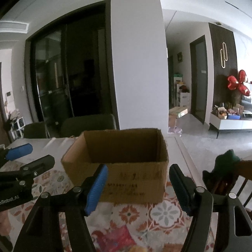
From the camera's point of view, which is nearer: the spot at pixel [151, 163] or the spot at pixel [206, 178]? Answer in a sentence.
The spot at pixel [151, 163] is closest.
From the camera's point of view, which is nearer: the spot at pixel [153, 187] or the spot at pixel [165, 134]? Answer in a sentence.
The spot at pixel [153, 187] is closest.
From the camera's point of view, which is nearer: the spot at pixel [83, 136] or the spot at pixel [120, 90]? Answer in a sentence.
The spot at pixel [83, 136] is closest.
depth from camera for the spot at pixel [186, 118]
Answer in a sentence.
The camera is 284.4 cm from the spot at pixel [186, 118].
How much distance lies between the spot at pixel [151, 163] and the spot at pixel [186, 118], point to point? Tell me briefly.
Looks like 307.3 cm.
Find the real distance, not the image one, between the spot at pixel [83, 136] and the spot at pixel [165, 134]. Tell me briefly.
About 41.6 cm apart.
